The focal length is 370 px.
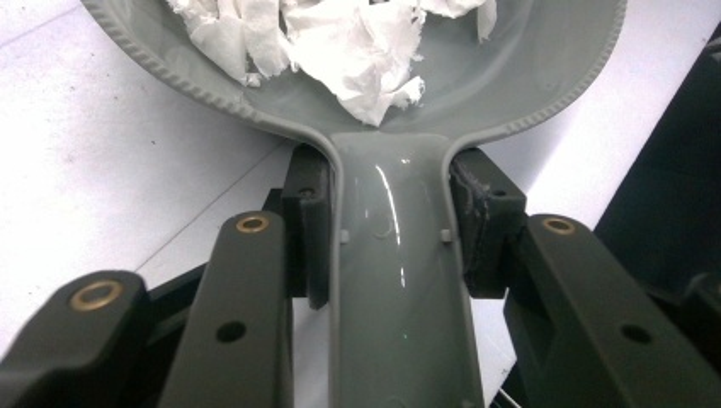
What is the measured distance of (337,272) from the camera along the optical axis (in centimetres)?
8.7

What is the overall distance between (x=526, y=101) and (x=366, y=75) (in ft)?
0.164

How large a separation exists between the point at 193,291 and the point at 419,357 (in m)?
0.050

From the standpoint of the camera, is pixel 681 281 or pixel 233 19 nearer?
pixel 233 19

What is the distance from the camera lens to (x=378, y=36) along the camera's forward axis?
12.2cm

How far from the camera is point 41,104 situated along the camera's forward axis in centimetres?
11.9

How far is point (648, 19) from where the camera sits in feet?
0.614

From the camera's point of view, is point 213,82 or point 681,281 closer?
point 213,82

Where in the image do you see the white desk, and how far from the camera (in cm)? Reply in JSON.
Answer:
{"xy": [102, 169], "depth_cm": 11.5}

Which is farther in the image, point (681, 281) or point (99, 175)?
point (681, 281)

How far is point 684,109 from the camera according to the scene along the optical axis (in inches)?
11.20

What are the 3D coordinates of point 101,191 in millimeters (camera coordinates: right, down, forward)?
(-80, -4, 113)

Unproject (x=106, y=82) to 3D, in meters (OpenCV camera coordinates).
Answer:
(-0.087, -0.042, 0.125)

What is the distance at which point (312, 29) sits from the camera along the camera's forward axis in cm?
12.3

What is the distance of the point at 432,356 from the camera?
0.081 m

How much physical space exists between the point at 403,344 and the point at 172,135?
100 mm

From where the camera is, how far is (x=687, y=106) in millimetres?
287

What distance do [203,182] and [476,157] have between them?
8.5 centimetres
